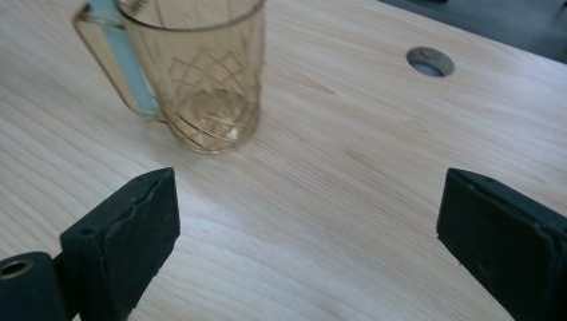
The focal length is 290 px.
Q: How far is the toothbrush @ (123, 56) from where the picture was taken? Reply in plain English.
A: The z-distance from the camera to the toothbrush @ (123, 56) is 7.1 in.
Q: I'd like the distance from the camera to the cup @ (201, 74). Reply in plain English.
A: The cup @ (201, 74) sits 6.0 in from the camera.
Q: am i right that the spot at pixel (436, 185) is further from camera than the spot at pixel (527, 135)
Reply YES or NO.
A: NO
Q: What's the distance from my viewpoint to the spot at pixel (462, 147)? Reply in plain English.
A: Along the camera's viewing axis, the spot at pixel (462, 147) is 9.3 in out.
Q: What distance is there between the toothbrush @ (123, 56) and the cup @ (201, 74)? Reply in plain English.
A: Taking depth into account, the toothbrush @ (123, 56) and the cup @ (201, 74) are 2.6 in apart.
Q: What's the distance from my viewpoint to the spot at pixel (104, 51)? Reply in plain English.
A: The spot at pixel (104, 51) sits 6.9 in from the camera.
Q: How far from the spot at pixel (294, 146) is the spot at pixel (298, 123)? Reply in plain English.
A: Between the spot at pixel (298, 123) and the spot at pixel (294, 146), the distance is 0.9 in.
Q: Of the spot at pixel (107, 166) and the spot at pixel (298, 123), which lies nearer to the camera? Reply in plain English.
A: Of the spot at pixel (107, 166) and the spot at pixel (298, 123), nearest the camera position is the spot at pixel (107, 166).
